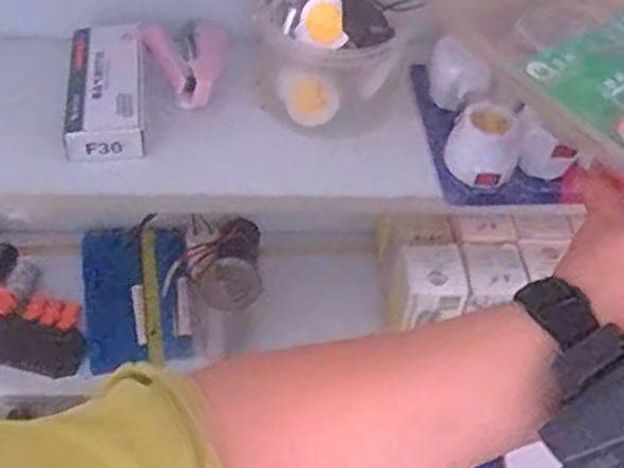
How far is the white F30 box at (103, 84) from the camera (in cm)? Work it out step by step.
Opposite edges: (104, 26), (103, 160)
Physical size ≈ 10.5 cm
Apparent size = √((104 − 103)² + (160 − 26)²) = 134 px
Focal length ≈ 750 px
Depth = focal length × physical size / apparent size = 750 × 10.5 / 134 = 58.8 cm
